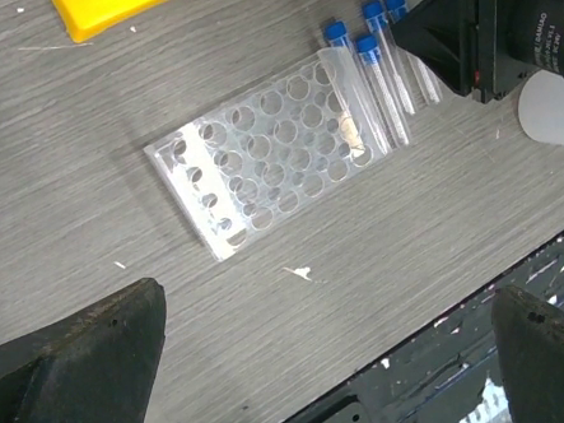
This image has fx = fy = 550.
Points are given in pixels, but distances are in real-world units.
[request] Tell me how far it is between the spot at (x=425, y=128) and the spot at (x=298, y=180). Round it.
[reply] 11 centimeters
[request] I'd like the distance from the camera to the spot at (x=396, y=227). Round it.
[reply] 41 centimeters
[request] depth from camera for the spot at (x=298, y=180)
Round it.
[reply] 37 centimeters
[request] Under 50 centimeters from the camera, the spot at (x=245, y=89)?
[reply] Yes
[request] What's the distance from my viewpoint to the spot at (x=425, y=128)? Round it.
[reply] 40 centimeters
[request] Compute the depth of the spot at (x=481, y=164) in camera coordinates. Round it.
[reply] 43 centimeters
